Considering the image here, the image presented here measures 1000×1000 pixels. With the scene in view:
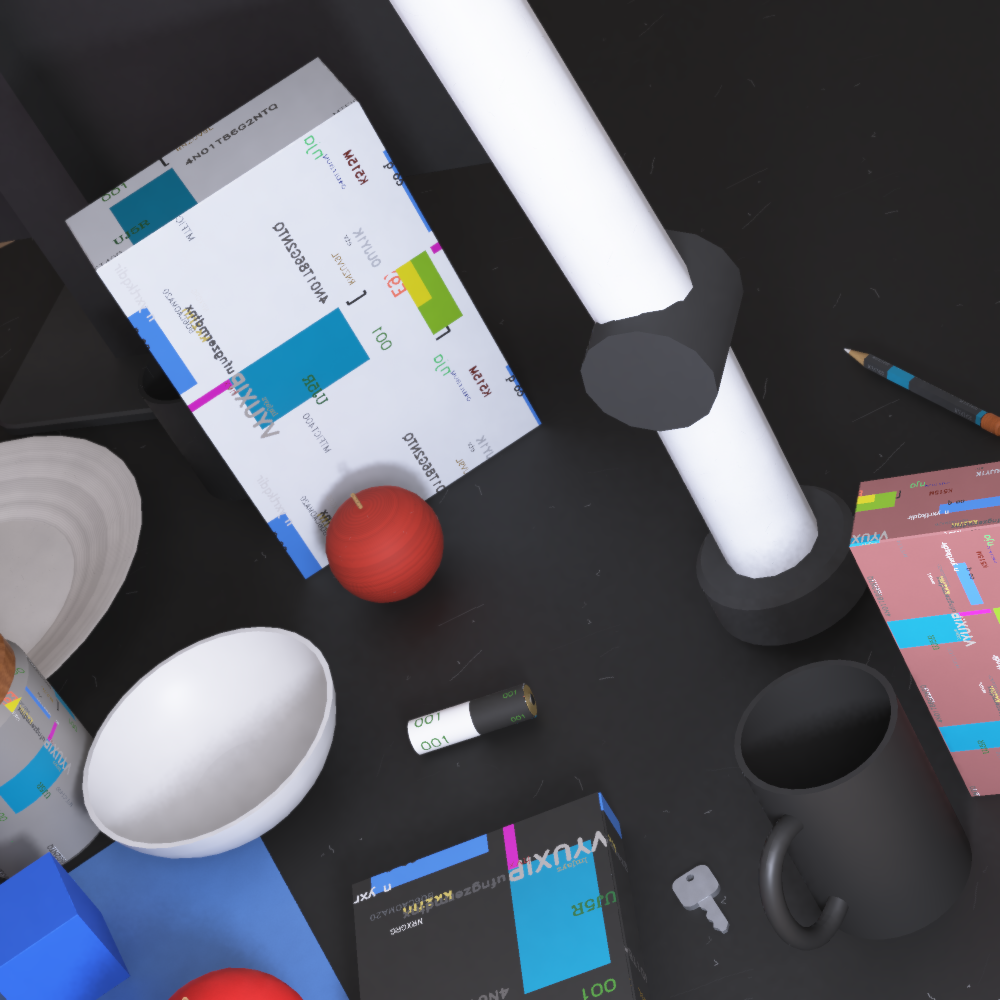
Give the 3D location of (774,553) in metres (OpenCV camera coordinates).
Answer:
(0.134, 0.026, 1.342)

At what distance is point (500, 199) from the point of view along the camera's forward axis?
5.726 ft

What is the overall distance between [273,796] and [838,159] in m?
0.533

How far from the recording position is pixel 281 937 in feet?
4.487

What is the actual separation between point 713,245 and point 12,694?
1.437 feet

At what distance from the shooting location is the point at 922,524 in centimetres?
113.3

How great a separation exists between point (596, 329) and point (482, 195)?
0.517 metres

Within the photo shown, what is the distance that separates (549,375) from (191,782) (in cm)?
32.2

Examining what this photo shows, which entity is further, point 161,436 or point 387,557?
point 161,436

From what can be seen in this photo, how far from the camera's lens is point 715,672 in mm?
1372

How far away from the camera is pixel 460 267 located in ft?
5.614

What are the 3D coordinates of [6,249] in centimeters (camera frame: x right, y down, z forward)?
(-35.2, -17.9, 196.3)

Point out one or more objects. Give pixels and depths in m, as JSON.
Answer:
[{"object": "box", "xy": [305, 310], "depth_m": 1.470}, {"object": "key", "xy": [701, 894], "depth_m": 1.271}]

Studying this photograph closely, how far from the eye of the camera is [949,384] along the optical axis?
144.8cm

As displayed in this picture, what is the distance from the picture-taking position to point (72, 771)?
145.4cm

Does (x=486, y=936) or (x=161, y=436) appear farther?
(x=161, y=436)

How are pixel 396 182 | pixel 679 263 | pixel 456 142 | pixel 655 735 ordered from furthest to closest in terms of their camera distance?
pixel 456 142, pixel 396 182, pixel 655 735, pixel 679 263

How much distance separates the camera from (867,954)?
1212 mm
